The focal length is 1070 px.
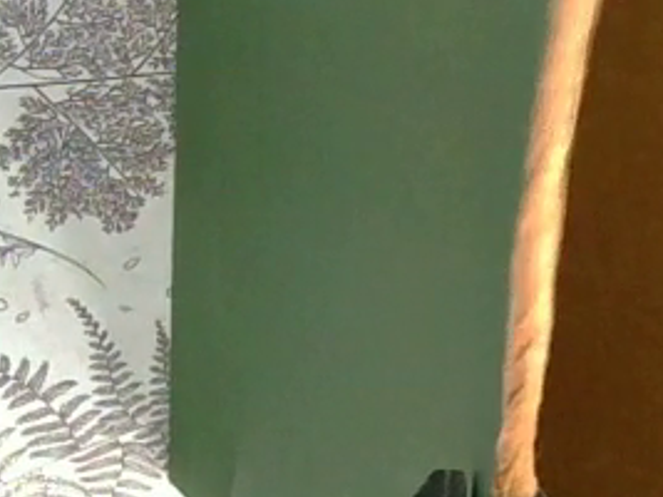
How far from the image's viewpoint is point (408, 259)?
173 mm

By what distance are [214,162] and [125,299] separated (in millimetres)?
69

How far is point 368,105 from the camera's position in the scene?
0.197 metres

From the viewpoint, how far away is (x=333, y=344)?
213 mm

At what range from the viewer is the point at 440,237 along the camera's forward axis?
161 millimetres

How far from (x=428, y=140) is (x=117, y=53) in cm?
20.9

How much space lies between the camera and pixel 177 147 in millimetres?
361

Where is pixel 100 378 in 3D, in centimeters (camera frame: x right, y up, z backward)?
(-7.4, -4.3, -36.2)

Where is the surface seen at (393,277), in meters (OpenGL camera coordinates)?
(0.011, -0.005, -0.180)

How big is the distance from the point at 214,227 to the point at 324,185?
0.343ft

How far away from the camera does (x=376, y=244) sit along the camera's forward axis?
0.190 meters

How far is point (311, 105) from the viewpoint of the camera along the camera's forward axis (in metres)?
0.232

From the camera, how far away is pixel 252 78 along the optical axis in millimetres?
279

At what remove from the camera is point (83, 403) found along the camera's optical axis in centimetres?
36.0

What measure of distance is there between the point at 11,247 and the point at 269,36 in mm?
130

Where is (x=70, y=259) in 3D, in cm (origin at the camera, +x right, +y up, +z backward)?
(-8.1, -0.4, -35.6)

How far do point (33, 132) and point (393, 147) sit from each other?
0.196 metres
